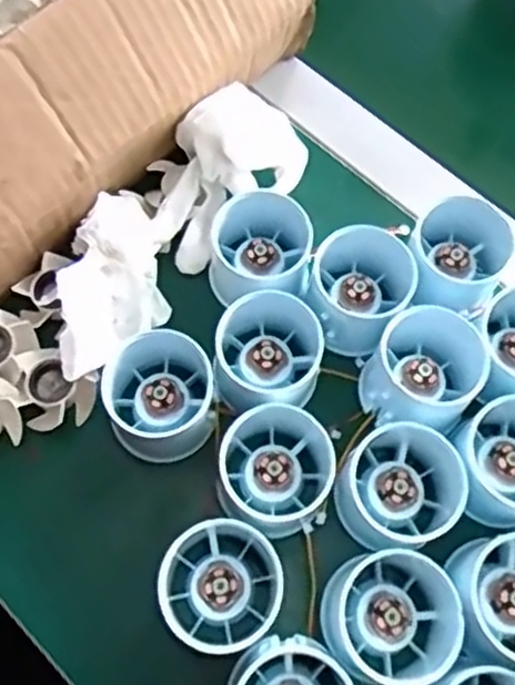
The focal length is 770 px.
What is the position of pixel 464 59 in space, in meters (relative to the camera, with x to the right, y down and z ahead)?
(0.272, -0.372, 0.974)

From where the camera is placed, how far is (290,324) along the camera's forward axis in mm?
409

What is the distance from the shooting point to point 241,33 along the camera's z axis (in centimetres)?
41.7

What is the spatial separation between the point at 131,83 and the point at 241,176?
0.079m

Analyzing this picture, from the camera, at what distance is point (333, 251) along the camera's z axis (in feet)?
1.308

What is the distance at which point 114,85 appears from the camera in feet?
1.254

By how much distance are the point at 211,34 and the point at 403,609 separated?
0.302 metres

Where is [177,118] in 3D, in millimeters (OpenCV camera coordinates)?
(-45, -125, 415)

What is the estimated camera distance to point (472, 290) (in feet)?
1.314

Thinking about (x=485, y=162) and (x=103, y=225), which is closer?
(x=103, y=225)

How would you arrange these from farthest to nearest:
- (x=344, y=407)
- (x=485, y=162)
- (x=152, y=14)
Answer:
(x=485, y=162), (x=344, y=407), (x=152, y=14)

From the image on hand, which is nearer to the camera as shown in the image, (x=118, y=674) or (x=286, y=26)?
(x=118, y=674)

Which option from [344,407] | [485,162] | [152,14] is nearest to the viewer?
[152,14]

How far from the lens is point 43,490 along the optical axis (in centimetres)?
40.1

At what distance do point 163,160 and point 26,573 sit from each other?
231 mm

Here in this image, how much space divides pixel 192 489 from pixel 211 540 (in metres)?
0.032

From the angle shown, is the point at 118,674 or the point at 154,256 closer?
the point at 118,674

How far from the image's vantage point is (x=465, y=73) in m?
0.994

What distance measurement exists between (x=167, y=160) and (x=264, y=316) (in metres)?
0.115

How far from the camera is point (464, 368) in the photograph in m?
0.406

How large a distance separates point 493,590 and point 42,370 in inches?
9.46

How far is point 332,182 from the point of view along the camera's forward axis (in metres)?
0.450

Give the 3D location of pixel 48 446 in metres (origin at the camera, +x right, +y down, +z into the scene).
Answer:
(-0.108, 0.052, 0.405)
